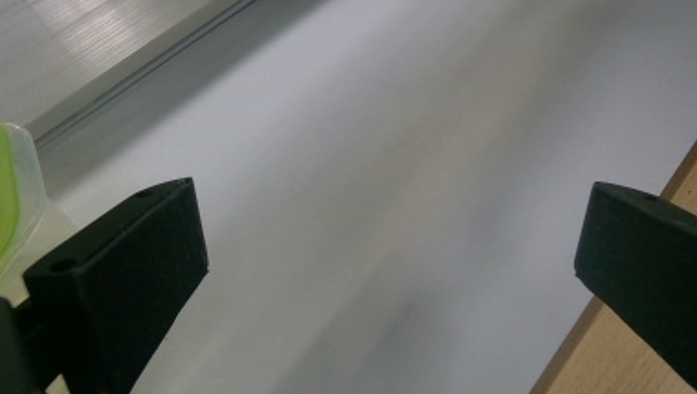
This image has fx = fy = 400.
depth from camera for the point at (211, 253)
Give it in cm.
16.5 cm
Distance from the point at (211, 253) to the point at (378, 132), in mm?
90 mm
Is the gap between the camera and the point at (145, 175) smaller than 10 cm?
no
